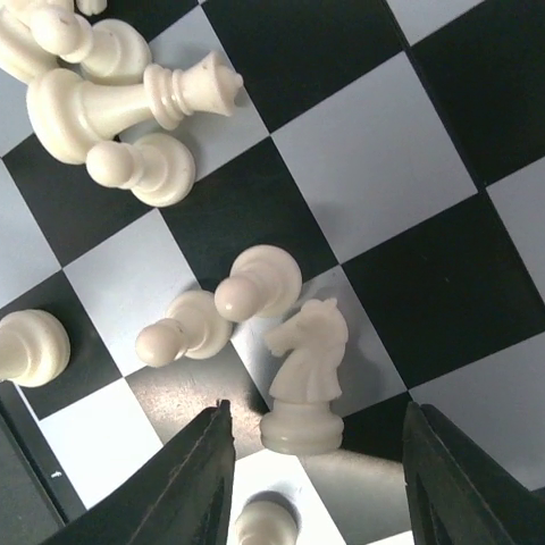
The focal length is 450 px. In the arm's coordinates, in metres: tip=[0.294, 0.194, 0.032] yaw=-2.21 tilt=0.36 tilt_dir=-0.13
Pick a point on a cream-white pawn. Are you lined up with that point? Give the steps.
Cream-white pawn: pixel (26, 352)
Spot straight below the gripper: (318, 428)
Offset right in the picture ≈ -0.070 m
Offset up in the picture ≈ 0.014 m
Picture right, in the arm's axes = (cos(yaw), sin(yaw)) = (cos(-2.21), sin(-2.21)) = (-0.597, -0.803)
Picture up, in the arm's axes = (-sin(yaw), cos(yaw)) = (0.803, -0.597)
Move = offset right × picture right + offset up × picture up = -0.070 × (-0.597, -0.803) + 0.014 × (0.803, -0.597) = (0.053, 0.048) m
Target = tip + move = (0.294, 0.194) + (0.053, 0.048) = (0.347, 0.242) m
Distance to move = √(0.053² + 0.048²) = 0.072 m
Lined up (within 0.02 m)? 0.072 ≥ 0.02, so no
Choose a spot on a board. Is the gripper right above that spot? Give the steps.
Board: pixel (458, 164)
Spot straight below the gripper: (318, 428)
Offset right in the picture ≈ 0.027 m
Offset up in the picture ≈ 0.055 m
Picture right, in the arm's axes = (cos(yaw), sin(yaw)) = (cos(-2.21), sin(-2.21)) = (-0.597, -0.803)
Picture up, in the arm's axes = (-sin(yaw), cos(yaw)) = (0.803, -0.597)
Move = offset right × picture right + offset up × picture up = 0.027 × (-0.597, -0.803) + 0.055 × (0.803, -0.597) = (0.028, -0.055) m
Target = tip + move = (0.294, 0.194) + (0.028, -0.055) = (0.322, 0.139) m
Distance to move = √(0.028² + (-0.055)²) = 0.062 m
Lined up (within 0.02 m)? 0.062 ≥ 0.02, so no
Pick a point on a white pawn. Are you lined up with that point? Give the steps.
White pawn: pixel (154, 167)
Spot straight below the gripper: (318, 428)
Offset right in the picture ≈ -0.033 m
Offset up in the picture ≈ 0.056 m
Picture right, in the arm's axes = (cos(yaw), sin(yaw)) = (cos(-2.21), sin(-2.21)) = (-0.597, -0.803)
Picture up, in the arm's axes = (-sin(yaw), cos(yaw)) = (0.803, -0.597)
Move = offset right × picture right + offset up × picture up = -0.033 × (-0.597, -0.803) + 0.056 × (0.803, -0.597) = (0.065, -0.007) m
Target = tip + move = (0.294, 0.194) + (0.065, -0.007) = (0.359, 0.187) m
Distance to move = √(0.065² + (-0.007)²) = 0.065 m
Lined up (within 0.02 m)? 0.065 ≥ 0.02, so no
